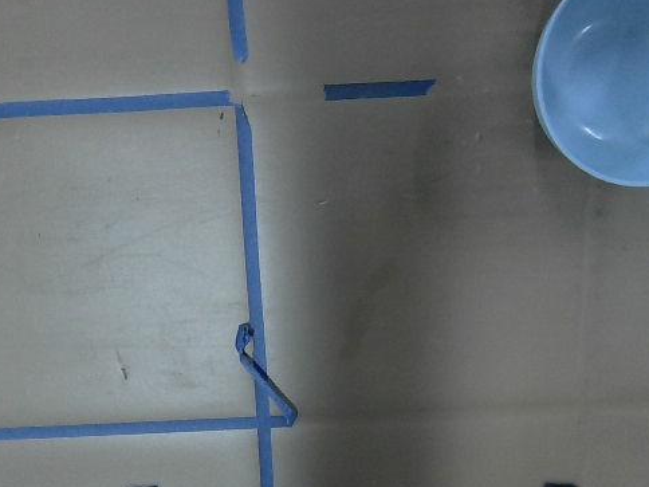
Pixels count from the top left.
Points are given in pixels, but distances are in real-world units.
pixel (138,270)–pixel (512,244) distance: 10.5 in
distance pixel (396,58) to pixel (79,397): 13.2 in
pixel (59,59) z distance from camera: 16.2 in
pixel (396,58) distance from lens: 16.4 in
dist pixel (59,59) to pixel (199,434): 11.2 in
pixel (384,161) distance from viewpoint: 16.9 in
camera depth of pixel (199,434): 18.4 in
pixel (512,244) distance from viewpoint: 17.5 in
